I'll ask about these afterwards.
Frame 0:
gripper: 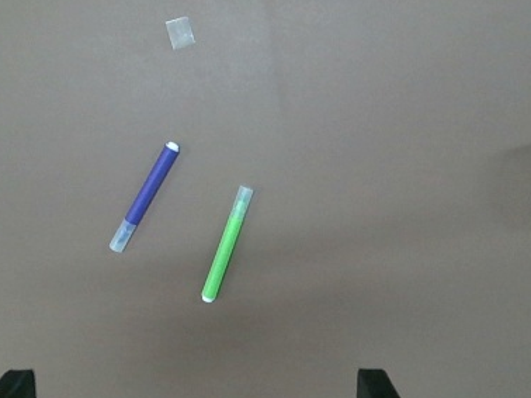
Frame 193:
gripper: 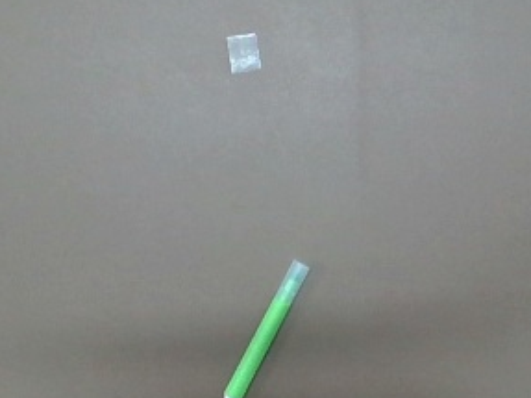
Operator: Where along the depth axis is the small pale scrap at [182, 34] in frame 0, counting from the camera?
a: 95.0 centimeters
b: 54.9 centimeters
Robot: b
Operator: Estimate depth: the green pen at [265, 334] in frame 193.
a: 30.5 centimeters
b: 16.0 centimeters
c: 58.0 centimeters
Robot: c
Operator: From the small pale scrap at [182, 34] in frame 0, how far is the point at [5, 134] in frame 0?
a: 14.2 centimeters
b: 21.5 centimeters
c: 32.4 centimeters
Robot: b
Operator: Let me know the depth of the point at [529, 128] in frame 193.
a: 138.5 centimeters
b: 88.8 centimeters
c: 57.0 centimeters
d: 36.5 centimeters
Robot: c
